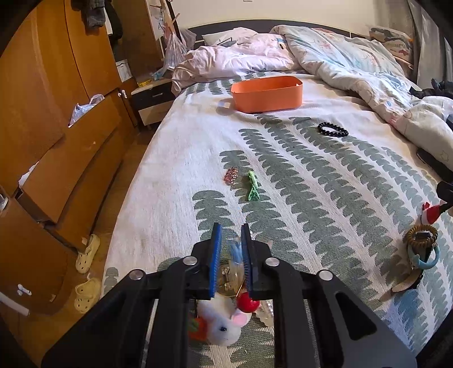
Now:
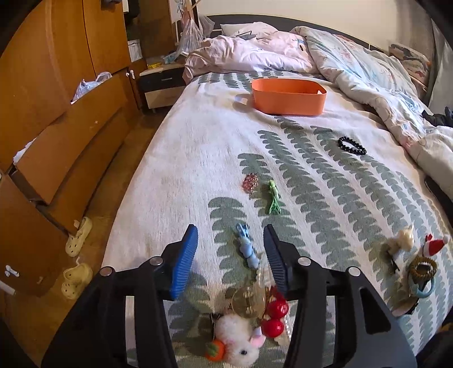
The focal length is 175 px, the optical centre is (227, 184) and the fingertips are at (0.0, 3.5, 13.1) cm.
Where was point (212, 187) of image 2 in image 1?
[196, 183]
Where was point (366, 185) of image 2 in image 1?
[348, 163]
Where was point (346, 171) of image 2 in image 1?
[326, 153]
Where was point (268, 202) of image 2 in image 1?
[248, 190]
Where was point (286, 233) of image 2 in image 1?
[266, 216]
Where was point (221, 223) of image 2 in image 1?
[204, 213]
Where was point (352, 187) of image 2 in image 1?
[332, 167]
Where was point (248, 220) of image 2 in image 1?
[229, 207]
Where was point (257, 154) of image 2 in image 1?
[238, 150]
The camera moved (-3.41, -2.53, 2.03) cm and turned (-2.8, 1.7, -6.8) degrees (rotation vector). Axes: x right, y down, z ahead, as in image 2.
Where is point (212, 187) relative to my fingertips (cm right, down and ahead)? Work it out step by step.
Same point in image 1: (196, 183)
Lens distortion: small
With the camera's turn undone = (196, 183) rotated by (2.8, -1.7, 6.8) degrees = (191, 170)
Shift in x = 191 - 212 = -21 px
Pixels from centre = 191 - 227 = -36 px
Depth = (focal length * move right - pixels from centre * move ahead) / shift = (175 * (-3.41) - (-36) * 2.03) / (-21) = (-596.75 - (-73.08)) / (-21) = -523.67 / (-21) = 24.9 cm
Right of the camera = (x - centre x) * depth / focal length = (212 - 227) * 24.9 / 175 = -2.1 cm
Down from the camera = (y - centre y) * depth / focal length = (187 - 184) * 24.9 / 175 = 0.4 cm
Offset = (right, down, depth) - fingertips = (-2.1, 0.4, 24.9) - (0.0, 3.5, 13.1) = (-2.1, -3.1, 11.8) cm
Between the fingers? no
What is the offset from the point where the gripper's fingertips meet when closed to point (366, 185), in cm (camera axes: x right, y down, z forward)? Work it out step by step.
Same point in image 1: (348, 163)
Lens distortion: too large to triangulate
Depth ≈ 22.7 cm
Right of the camera ≈ 23.3 cm
Down from the camera ≈ 0.1 cm
Offset = (right, down, depth) - fingertips = (23.3, 0.1, 22.7) - (0.0, 3.5, 13.1) = (23.3, -3.4, 9.6) cm
Between the fingers? no
